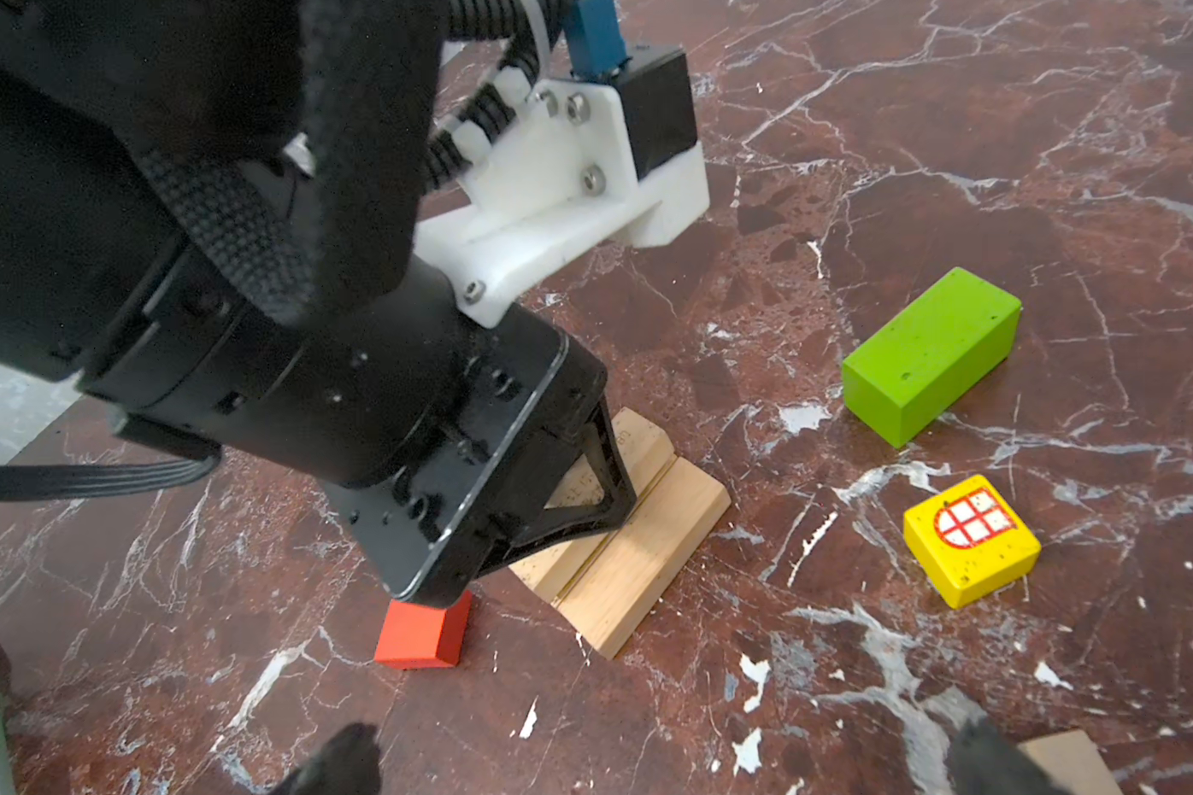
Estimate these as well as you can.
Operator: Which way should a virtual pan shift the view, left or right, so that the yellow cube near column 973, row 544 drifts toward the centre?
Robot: right
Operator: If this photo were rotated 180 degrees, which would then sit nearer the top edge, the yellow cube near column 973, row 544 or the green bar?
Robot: the yellow cube
